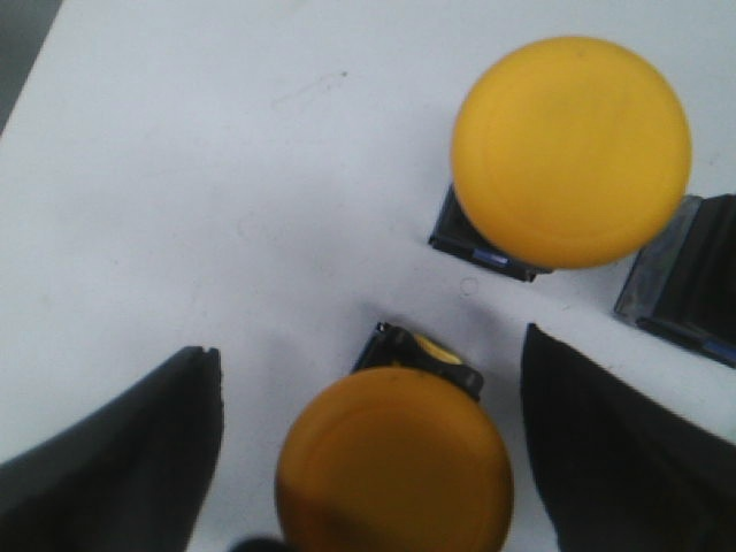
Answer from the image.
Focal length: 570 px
[request] delta depth the spot at pixel (227, 360) vs the spot at pixel (372, 340)? Use cm.
[reply] 2
[request] Give me the depth of the spot at pixel (128, 238). Use cm.
[reply] 17
[request] Estimate the real-world distance between the spot at pixel (512, 284) and the spot at pixel (227, 360). Use cm.
[reply] 9
[request] Please determine how far apart the spot at pixel (128, 238) and the spot at pixel (412, 319) are. Use cm.
[reply] 9
[request] Estimate how far from the lens the spot at pixel (90, 202) is. Use cm.
[reply] 17
[request] Roughly how far is the spot at pixel (90, 202) from the spot at pixel (372, 340) in the actual scene? Use cm.
[reply] 10
